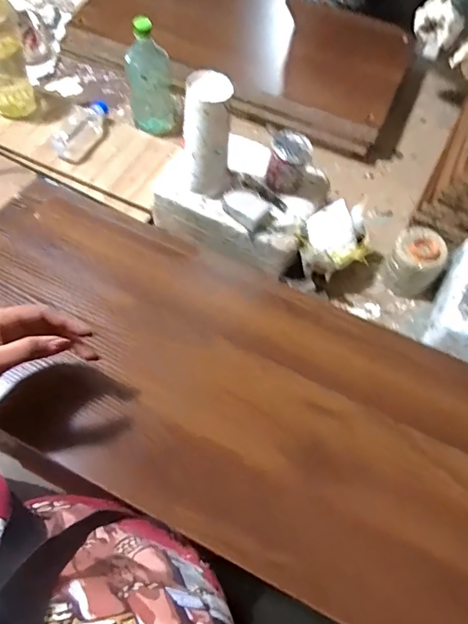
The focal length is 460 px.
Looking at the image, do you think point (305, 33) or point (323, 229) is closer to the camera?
point (323, 229)

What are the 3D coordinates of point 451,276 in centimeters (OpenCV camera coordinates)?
(37.5, -5.8, 83.2)

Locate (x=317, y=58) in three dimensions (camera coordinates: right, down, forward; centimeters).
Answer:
(18.4, -56.1, 110.4)

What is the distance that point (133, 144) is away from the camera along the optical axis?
96.3 centimetres

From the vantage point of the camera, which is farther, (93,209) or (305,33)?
(305,33)

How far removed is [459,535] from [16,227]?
0.669 meters

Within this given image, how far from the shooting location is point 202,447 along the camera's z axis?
1.564 ft

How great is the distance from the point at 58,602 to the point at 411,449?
403 millimetres

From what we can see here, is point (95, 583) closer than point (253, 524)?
Yes

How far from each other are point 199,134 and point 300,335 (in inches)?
13.31

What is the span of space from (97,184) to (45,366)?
0.507 meters

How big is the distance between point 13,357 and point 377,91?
3.198ft

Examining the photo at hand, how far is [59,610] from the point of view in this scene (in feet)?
0.744

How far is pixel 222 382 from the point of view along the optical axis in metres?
0.533

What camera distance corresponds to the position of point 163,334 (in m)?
0.568

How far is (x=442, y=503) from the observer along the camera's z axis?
19.05 inches

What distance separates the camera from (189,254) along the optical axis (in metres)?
0.666

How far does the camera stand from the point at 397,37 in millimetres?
1150

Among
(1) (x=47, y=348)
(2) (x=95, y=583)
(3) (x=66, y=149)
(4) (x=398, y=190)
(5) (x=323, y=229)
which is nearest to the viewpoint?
(2) (x=95, y=583)

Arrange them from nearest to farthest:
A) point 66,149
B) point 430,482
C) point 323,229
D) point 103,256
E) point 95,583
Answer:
point 95,583, point 430,482, point 103,256, point 323,229, point 66,149

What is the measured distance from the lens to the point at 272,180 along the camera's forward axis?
0.810 m

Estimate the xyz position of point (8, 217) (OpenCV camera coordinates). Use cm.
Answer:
(-33.0, -13.7, 67.5)

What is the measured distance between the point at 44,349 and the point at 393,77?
1.006m
